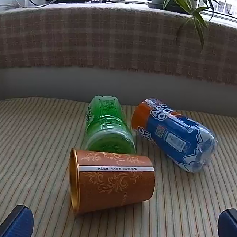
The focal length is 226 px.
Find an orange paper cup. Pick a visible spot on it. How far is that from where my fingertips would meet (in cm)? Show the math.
Where the fingertips would meet: at (122, 204), depth ≈ 13.1 cm
Orange paper cup: at (110, 180), depth ≈ 21.6 cm
Forward = object depth - fingertip depth = 21.6 - 13.1 = 8.5 cm
Right of the fingertips ≈ -1.2 cm
Down from the fingertips ≈ -0.1 cm
Total distance = sqrt(forward^2 + right^2 + down^2) = sqrt(8.5^2 + (-1.2)^2 + (-0.1)^2) = 8.6 cm
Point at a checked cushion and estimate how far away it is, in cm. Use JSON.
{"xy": [159, 50], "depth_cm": 43.3}
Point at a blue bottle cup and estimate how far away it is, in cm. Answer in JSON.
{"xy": [176, 139], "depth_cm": 29.1}
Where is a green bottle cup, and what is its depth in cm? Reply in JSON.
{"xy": [108, 130], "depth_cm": 27.5}
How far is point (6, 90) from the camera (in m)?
0.488
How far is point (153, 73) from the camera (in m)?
0.466
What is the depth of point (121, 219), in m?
0.243
